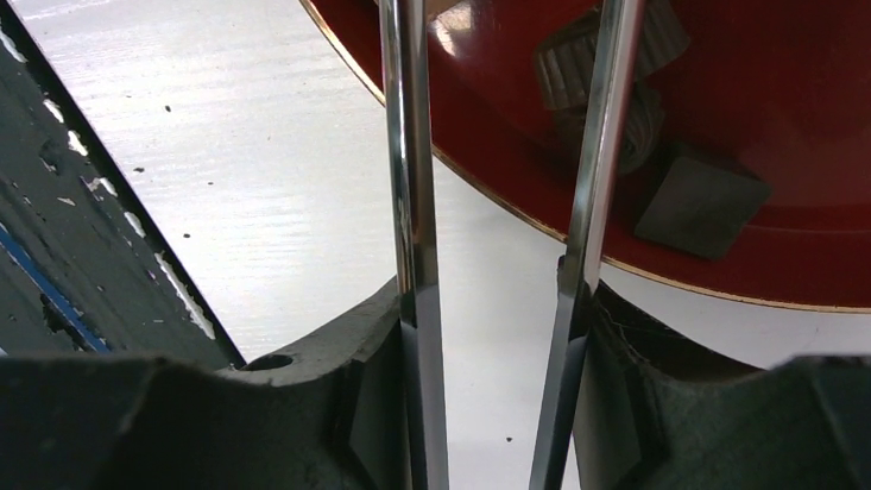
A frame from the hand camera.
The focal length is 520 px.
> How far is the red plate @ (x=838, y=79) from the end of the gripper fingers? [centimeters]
Distance is 10.3cm.
